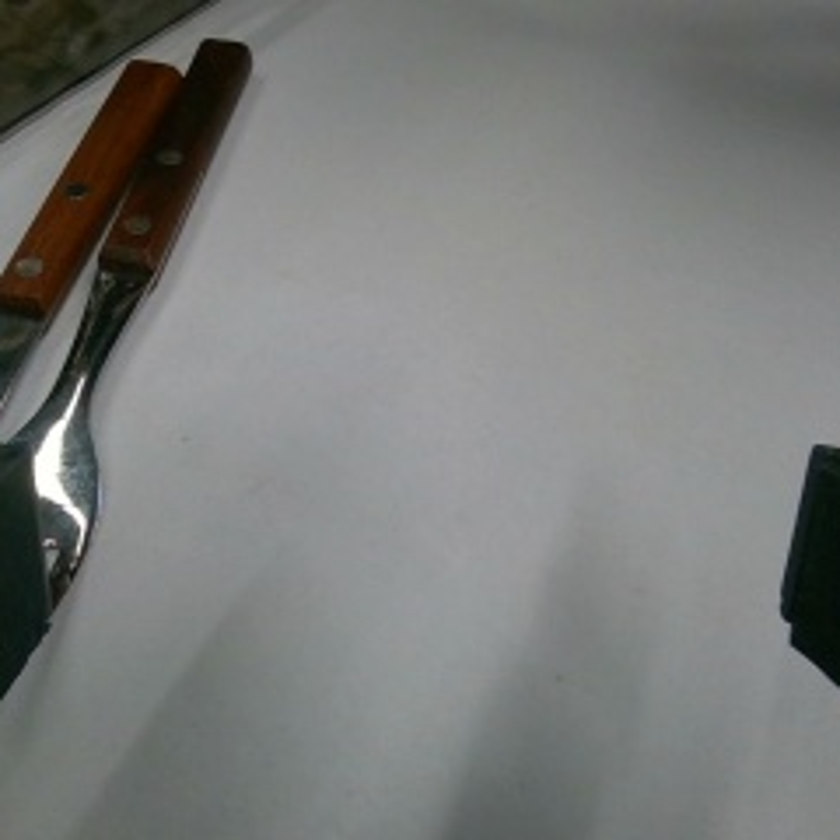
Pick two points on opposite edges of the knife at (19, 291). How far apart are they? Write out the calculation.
Actual size ≈ 1.3 cm
Opposite edges: (0, 279), (54, 312)
Apparent size = √((54 − 0)² + (312 − 279)²) = 63 px
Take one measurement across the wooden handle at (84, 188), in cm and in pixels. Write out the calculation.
Actual size ≈ 1.5 cm
Opposite edges: (63, 176), (114, 206)
Apparent size = √((114 − 63)² + (206 − 176)²) = 59 px
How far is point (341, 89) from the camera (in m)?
0.233
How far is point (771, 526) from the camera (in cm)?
15.1
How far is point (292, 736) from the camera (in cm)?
11.9
